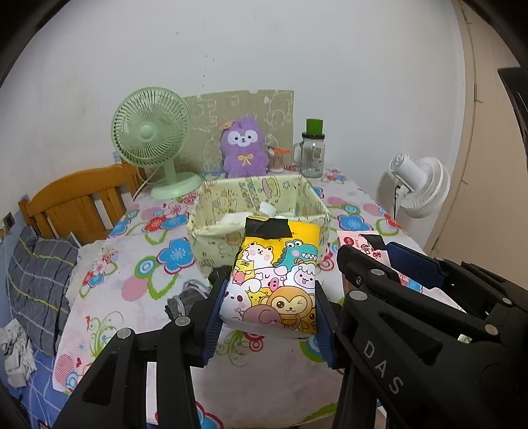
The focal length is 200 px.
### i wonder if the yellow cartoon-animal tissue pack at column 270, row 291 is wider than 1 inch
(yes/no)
yes

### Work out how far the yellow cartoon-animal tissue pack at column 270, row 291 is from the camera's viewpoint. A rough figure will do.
10 centimetres, roughly.

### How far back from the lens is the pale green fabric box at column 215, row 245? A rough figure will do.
I'd say 27 centimetres.

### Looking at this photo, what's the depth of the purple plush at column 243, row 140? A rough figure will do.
About 58 centimetres from the camera.

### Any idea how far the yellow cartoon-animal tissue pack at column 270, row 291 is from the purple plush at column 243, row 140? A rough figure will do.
~57 centimetres

